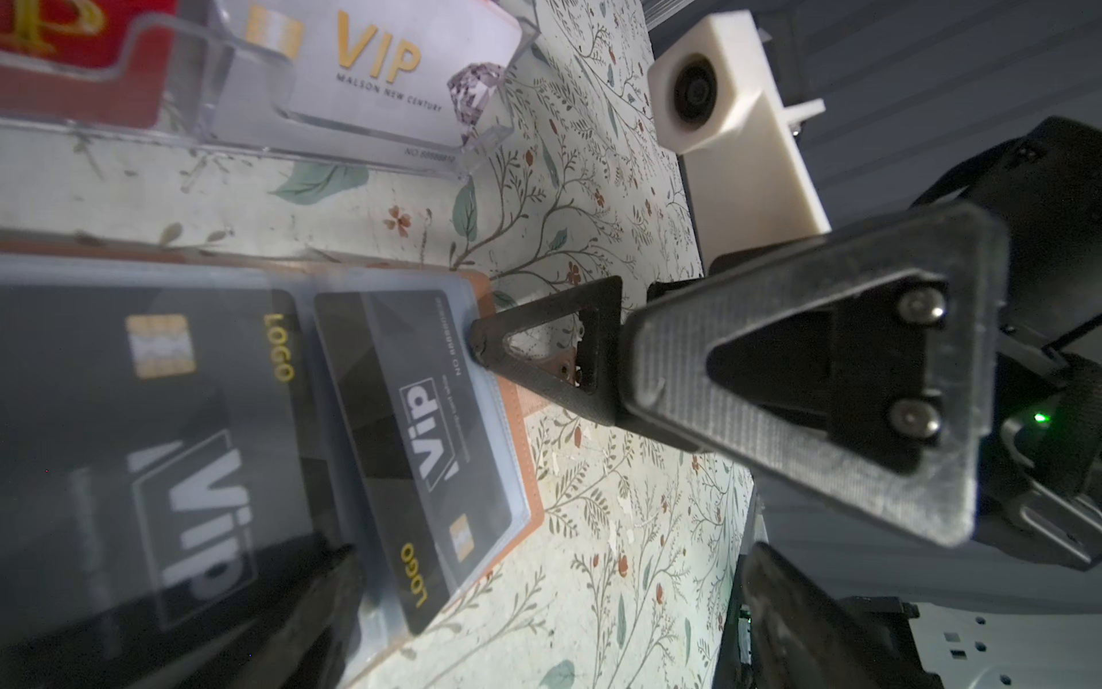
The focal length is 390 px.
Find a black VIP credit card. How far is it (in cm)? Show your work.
Location: (392, 340)
Endpoints: (378, 291), (464, 578)
Size in the image = sqrt((464 - 378)**2 + (578 - 291)**2) = 300 px
True size ~ 8.7 cm
Distance = focal length * true size / size in the image = 390 * 8.7 / 300 = 11.3 cm
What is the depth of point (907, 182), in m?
0.500
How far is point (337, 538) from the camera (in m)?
0.093
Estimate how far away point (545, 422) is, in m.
0.191
